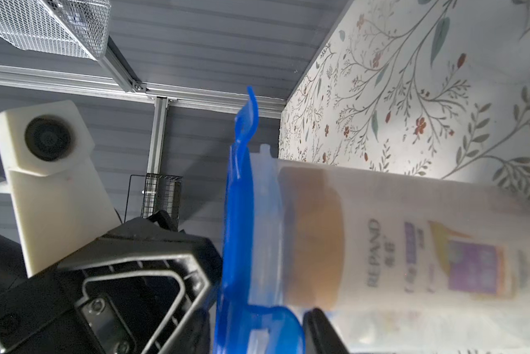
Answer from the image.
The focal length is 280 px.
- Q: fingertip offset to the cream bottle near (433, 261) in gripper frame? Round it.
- right: 7 cm, up: 1 cm and forward: 2 cm
